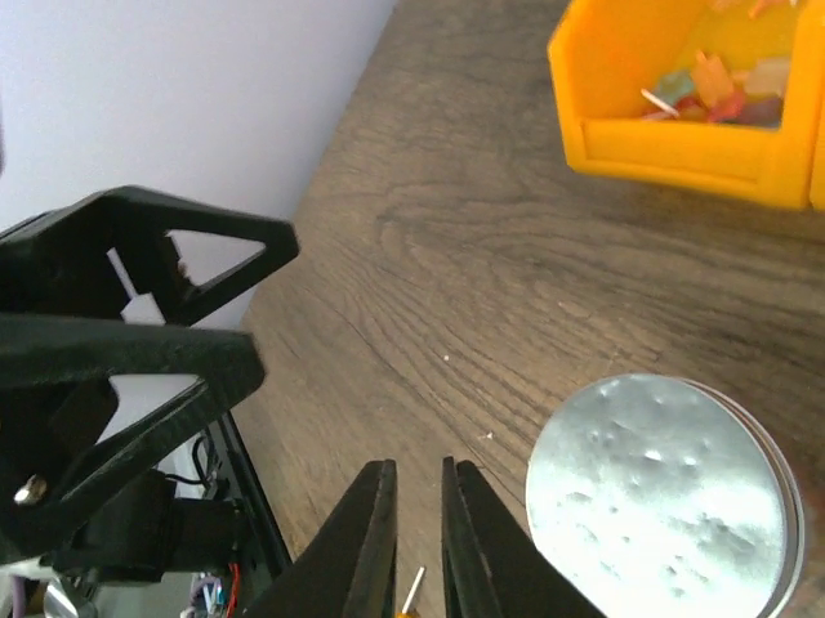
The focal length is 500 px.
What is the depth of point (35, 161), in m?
0.550
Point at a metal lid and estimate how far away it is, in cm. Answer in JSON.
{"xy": [663, 495], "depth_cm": 15.5}
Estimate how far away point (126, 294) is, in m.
0.217
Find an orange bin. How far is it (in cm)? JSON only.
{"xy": [611, 50], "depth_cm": 25.6}
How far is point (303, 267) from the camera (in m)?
0.576
